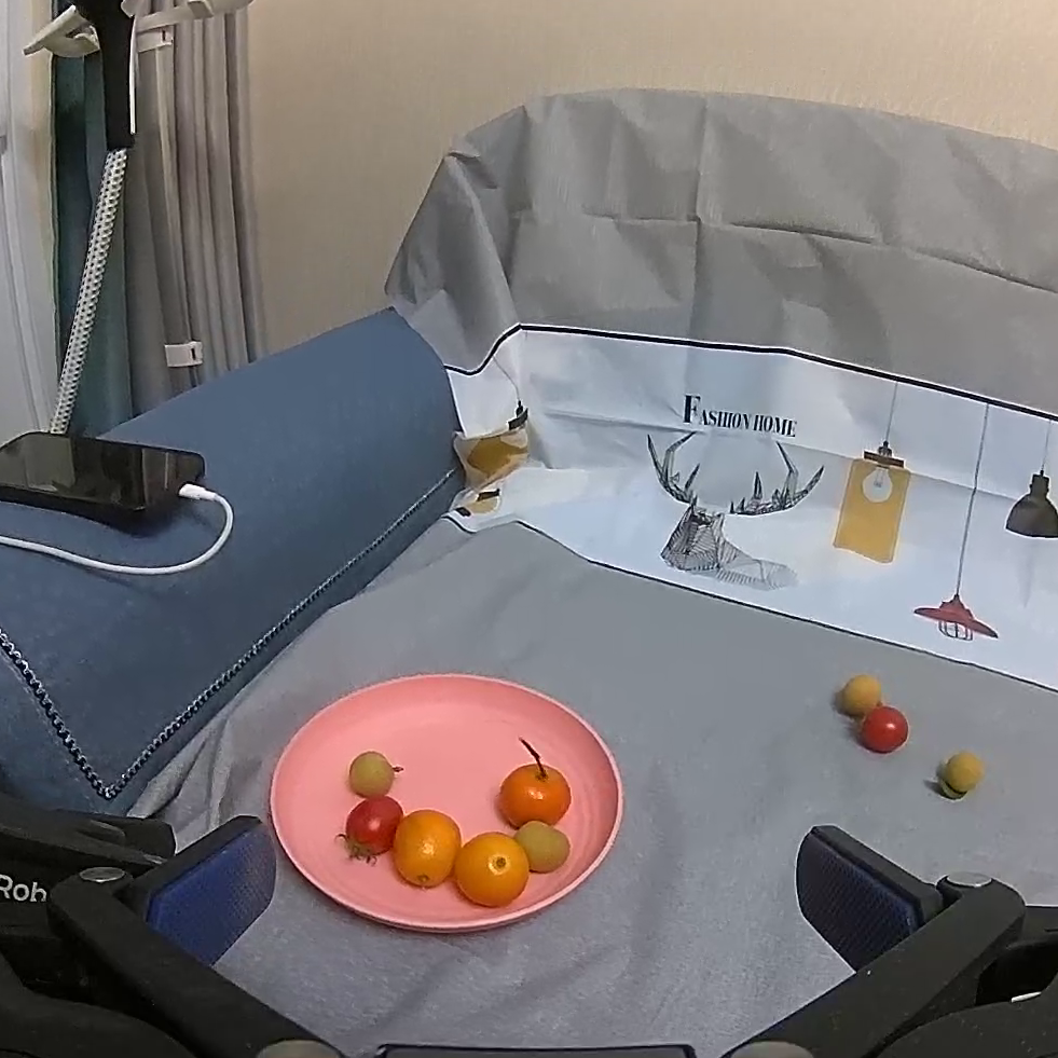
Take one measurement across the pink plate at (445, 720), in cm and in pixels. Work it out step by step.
Physical span ≈ 19.9 cm
Opposite edges: (270, 804), (622, 804)
Span in the image = 622 - 270 = 352 px
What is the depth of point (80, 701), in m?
0.377
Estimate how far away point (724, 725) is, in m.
0.542
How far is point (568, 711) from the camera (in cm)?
50.4
